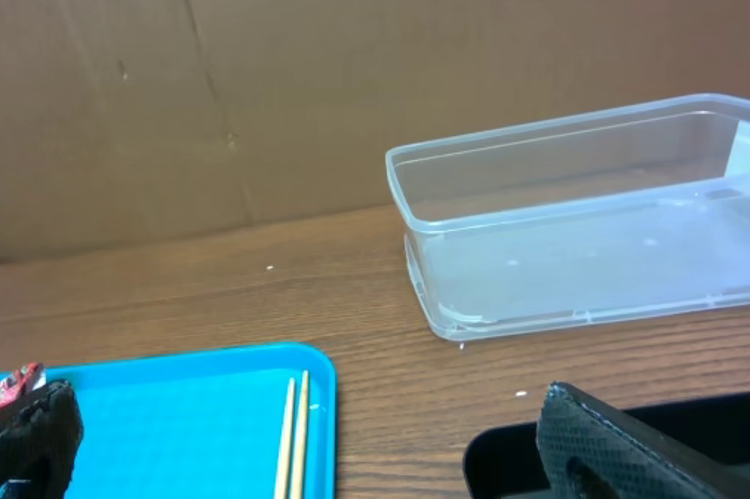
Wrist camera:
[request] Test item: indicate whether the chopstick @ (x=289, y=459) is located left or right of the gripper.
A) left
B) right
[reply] A
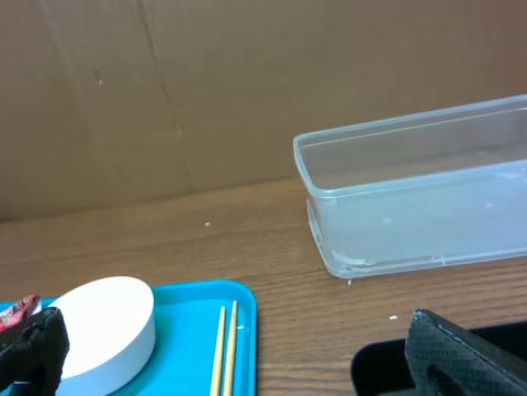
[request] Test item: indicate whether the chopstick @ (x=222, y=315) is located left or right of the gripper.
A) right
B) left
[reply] B
